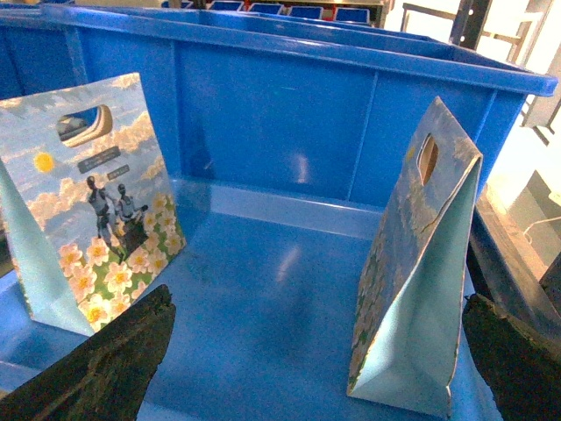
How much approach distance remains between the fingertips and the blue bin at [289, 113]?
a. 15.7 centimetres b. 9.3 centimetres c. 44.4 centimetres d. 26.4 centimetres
d.

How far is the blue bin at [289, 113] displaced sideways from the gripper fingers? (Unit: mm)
Left: 13 millimetres

